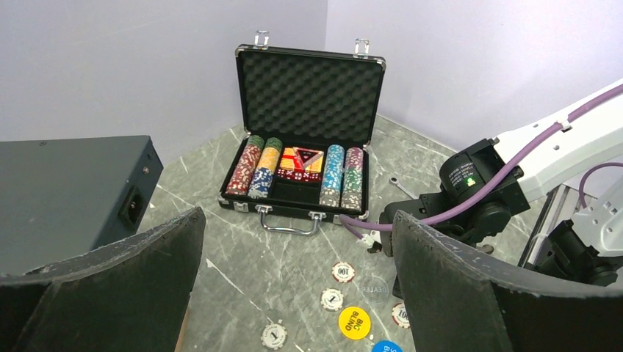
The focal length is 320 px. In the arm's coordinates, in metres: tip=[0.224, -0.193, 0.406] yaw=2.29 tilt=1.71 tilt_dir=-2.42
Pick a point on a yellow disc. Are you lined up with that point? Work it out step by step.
Yellow disc: pixel (353, 320)
Spot straight below the gripper: below the picture
Gap right in the picture ≈ 0.083 m
Gap up in the picture ≈ 0.115 m
Picture right, in the arm's axes = (cos(yaw), sin(yaw)) = (cos(2.29), sin(2.29)) = (-0.659, 0.752)
Picture up, in the arm's axes = (-sin(yaw), cos(yaw)) = (-0.752, -0.659)
Move = gap right × picture right + gap up × picture up = 0.083 × (-0.659, 0.752) + 0.115 × (-0.752, -0.659) = (-0.141, -0.013) m
Target = tip + move = (0.224, -0.193) + (-0.141, -0.013) = (0.083, -0.206) m
Distance to move = √((-0.141)² + (-0.013)²) = 0.142 m
Lined up (within 0.02 m)? 0.142 ≥ 0.02, so no
